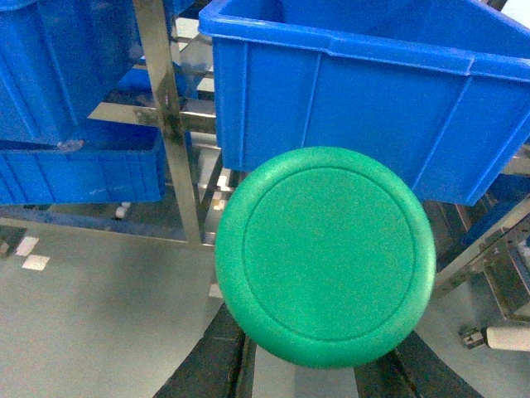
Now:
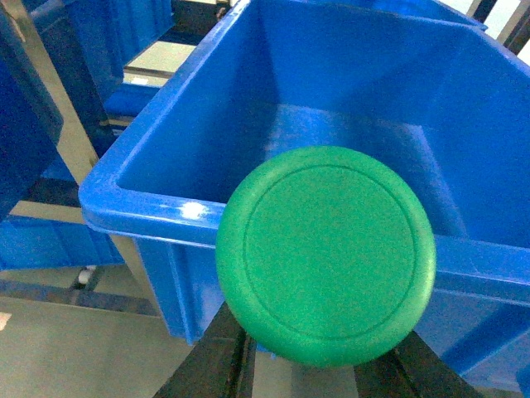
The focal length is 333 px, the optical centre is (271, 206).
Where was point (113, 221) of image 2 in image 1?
[219, 27]
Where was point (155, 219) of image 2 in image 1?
[243, 24]
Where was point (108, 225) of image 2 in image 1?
[215, 30]
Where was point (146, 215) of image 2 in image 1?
[239, 22]
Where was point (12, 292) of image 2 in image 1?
[60, 221]
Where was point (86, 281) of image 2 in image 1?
[122, 215]
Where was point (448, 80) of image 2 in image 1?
[426, 28]
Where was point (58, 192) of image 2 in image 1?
[127, 98]
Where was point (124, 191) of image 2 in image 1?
[223, 15]
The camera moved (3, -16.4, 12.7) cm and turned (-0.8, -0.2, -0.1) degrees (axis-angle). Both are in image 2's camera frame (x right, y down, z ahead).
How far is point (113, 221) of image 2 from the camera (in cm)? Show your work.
Same point in image 1: (219, 27)
Lens distortion: small
With the camera's turn undone = (219, 27) rotated by (0.8, 0.2, 0.1) degrees = (220, 21)
Disparity in y = 21 - 221 = -200 px
Pixels from centre = 21 - 206 = -185 px
Depth = (focal length * move down - pixels from centre * move ahead) / disparity = (333 * (-16.4) - (-185) * 12.7) / (-200) = (-5461.2 - (-2349.5)) / (-200) = -3111.7 / (-200) = 15.6 cm
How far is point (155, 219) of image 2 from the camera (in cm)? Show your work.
Same point in image 1: (243, 24)
Lens distortion: small
With the camera's turn undone = (243, 24) rotated by (0.8, 0.2, 0.1) degrees = (244, 18)
Disparity in y = 18 - 219 = -201 px
Pixels from centre = 18 - 206 = -188 px
Depth = (focal length * move down - pixels from centre * move ahead) / disparity = (333 * (-16.4) - (-188) * 12.7) / (-201) = (-5461.2 - (-2387.6)) / (-201) = -3073.6 / (-201) = 15.3 cm
